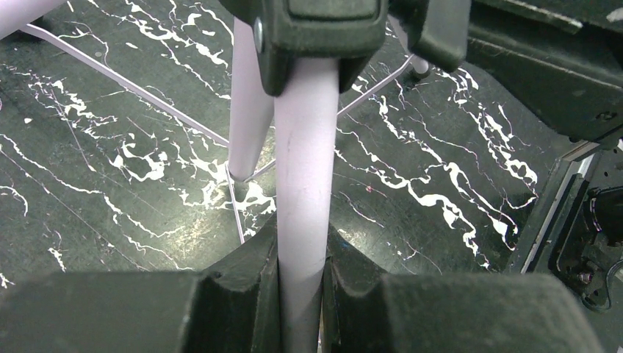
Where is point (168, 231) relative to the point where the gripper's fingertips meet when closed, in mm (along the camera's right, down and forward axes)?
(-107, 23, 103)

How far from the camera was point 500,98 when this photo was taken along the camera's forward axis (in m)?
0.378

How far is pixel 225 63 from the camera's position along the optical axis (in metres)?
0.300

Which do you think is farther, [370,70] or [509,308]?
[370,70]

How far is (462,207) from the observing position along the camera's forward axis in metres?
0.326

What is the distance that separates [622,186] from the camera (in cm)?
38.0

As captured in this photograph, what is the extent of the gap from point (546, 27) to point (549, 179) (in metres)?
0.338

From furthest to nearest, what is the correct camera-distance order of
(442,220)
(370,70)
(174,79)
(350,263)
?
(370,70) → (442,220) → (174,79) → (350,263)

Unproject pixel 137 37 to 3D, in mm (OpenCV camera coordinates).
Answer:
(-152, -128, 284)

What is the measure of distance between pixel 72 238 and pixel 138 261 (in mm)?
50

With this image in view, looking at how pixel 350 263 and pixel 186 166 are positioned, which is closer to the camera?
pixel 350 263

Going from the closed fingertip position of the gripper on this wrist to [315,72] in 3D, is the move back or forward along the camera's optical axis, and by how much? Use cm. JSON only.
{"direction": "back", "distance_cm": 9.4}

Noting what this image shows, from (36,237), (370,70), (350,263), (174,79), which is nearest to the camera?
(350,263)

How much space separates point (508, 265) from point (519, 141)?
0.479 ft

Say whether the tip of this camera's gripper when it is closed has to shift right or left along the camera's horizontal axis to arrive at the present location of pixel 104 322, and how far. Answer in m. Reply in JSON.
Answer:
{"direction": "left", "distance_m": 0.017}

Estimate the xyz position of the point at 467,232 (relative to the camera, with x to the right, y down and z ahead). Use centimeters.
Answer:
(16.4, 5.4, 32.1)

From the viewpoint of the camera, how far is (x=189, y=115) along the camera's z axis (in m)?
0.279

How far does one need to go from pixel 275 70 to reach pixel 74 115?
0.276m

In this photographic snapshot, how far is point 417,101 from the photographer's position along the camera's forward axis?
0.345 metres

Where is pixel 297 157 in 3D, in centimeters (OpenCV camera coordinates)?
(-0.2, -0.4, 6.5)

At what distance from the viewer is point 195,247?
254 mm

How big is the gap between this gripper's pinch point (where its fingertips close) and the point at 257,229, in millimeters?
129

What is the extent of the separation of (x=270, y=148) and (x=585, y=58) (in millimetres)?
226

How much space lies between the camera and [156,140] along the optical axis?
26.7 cm

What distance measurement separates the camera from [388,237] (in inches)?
11.73

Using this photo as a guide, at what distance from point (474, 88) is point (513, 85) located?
316 millimetres

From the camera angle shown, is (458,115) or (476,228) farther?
(458,115)
